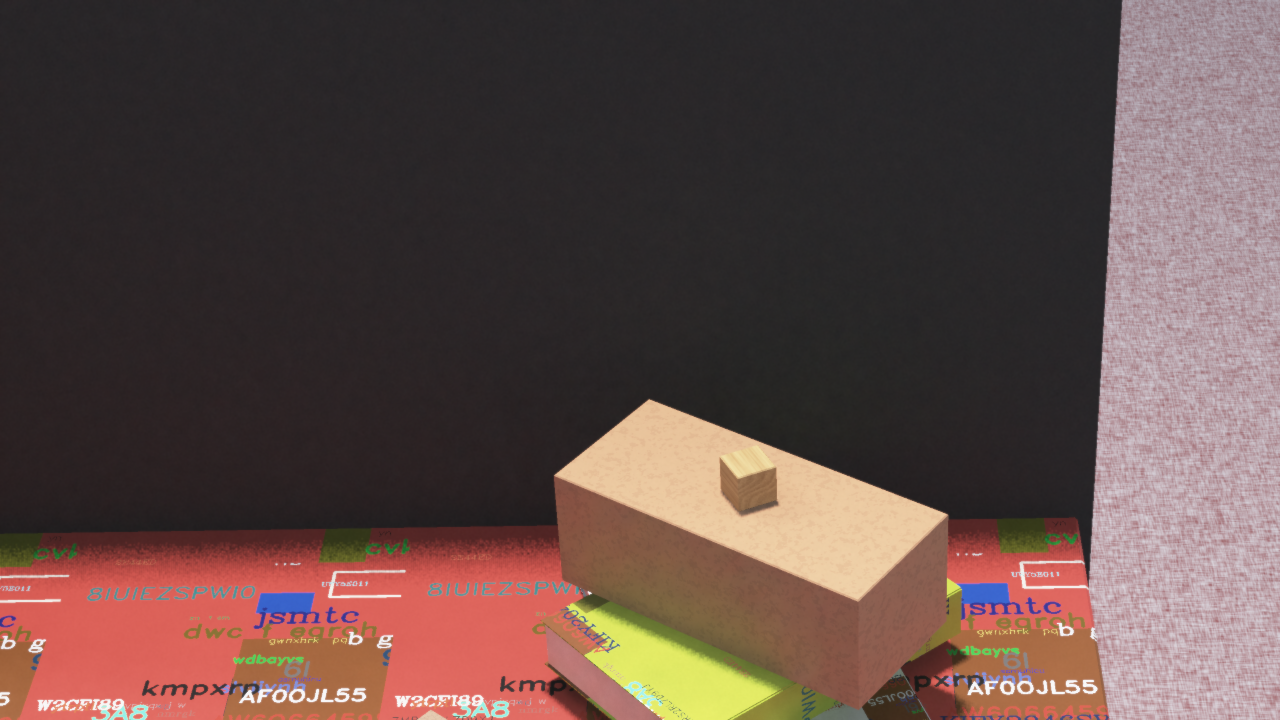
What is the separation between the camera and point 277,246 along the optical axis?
1.694m

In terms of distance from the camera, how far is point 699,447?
164.9 cm

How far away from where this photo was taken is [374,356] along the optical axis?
1738 millimetres

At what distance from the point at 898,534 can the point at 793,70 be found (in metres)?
0.286

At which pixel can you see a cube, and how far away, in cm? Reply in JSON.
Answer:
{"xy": [748, 478], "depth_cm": 158.1}

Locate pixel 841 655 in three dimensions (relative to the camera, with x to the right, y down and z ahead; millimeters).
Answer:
(117, 171, 1549)

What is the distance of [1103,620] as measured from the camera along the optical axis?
2997 mm

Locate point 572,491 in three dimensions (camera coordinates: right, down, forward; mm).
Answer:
(-41, 80, 1629)

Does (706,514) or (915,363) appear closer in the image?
(706,514)

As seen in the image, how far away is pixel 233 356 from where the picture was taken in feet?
5.715

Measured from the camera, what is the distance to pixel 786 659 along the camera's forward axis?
5.188 ft

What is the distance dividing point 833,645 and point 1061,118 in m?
0.351

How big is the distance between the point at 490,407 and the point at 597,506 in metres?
0.164

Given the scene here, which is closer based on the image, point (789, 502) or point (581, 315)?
point (789, 502)

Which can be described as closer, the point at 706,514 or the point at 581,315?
the point at 706,514

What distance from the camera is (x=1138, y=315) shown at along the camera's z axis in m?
3.510

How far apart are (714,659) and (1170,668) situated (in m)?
1.429

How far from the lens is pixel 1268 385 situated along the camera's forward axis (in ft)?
11.034
